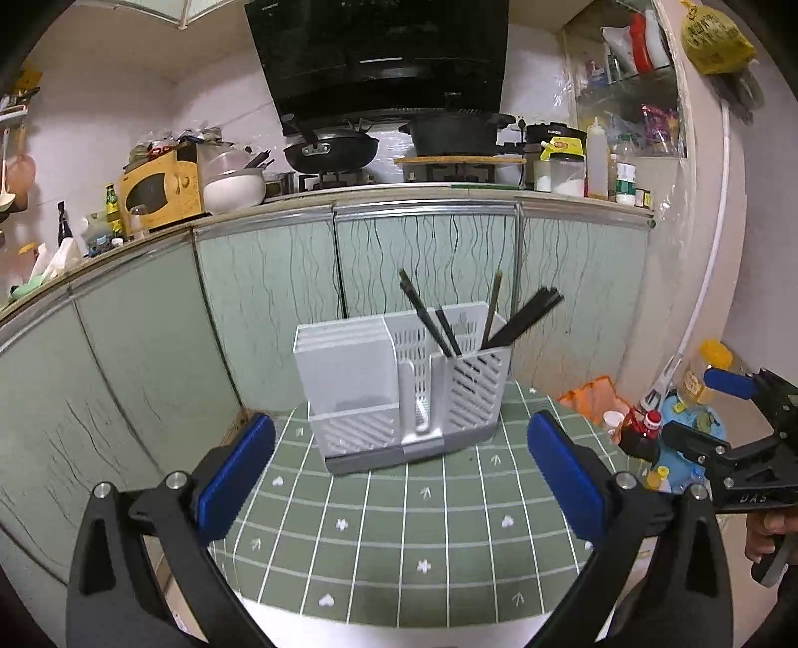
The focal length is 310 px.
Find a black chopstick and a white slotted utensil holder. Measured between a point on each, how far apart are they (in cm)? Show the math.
Black chopstick: at (486, 336), depth ≈ 34.1 cm
White slotted utensil holder: at (389, 401), depth ≈ 34.2 cm
Offset across the image ≈ 13.3 cm
Depth offset = 34.2 − 34.1 = 0.1 cm
Distance = √(offset across the image² + depth offset²) = √(13.3² + 0.1²) = 13.3 cm
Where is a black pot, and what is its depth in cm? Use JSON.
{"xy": [447, 131], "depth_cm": 77.5}
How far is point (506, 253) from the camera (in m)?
0.711
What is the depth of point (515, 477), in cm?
34.8
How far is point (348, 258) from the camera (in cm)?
74.6
